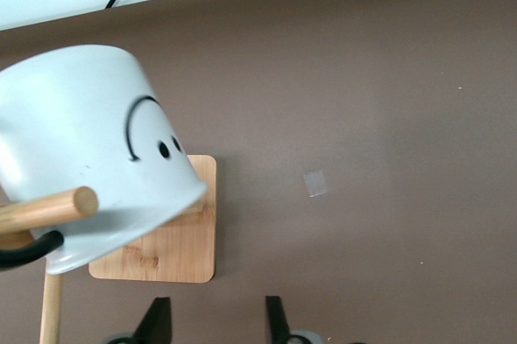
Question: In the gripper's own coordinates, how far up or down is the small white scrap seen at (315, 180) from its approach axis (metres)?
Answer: 0.047 up

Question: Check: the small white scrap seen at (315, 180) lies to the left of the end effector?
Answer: No.

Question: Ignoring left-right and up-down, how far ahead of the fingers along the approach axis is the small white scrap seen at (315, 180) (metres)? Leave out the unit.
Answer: 0.267

